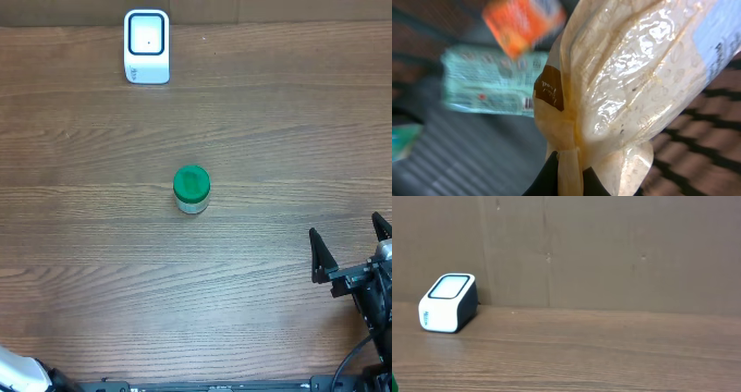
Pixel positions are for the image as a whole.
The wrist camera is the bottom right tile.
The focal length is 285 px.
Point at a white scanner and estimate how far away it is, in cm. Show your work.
Location: (448, 302)
Edges: (419, 303), (478, 303)
Apparent span = 478 - 419 = 59 px
Actual span: about 12.1 cm
Distance from the camera = focal length * actual span / apparent span = 285 * 12.1 / 59 = 58.4 cm
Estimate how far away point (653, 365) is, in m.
0.429
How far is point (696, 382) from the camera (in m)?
0.387
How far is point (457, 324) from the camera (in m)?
0.560
